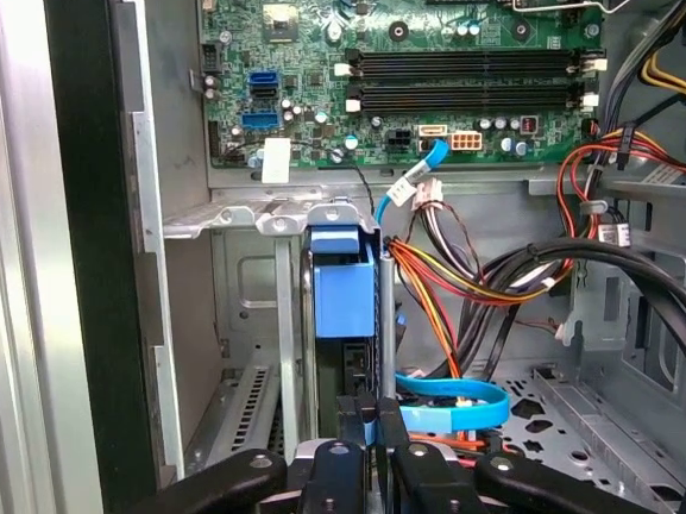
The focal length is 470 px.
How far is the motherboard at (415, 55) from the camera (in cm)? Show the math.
Actual size ≈ 24.2 cm
Endpoints: (202, 55), (602, 55)
Apparent size = 602 - 202 = 400 px
Depth = focal length · actual size / apparent size = 470 · 24.2 / 400 = 28.4 cm
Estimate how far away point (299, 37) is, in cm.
29.0
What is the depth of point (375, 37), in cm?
29.0
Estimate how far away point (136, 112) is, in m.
0.147
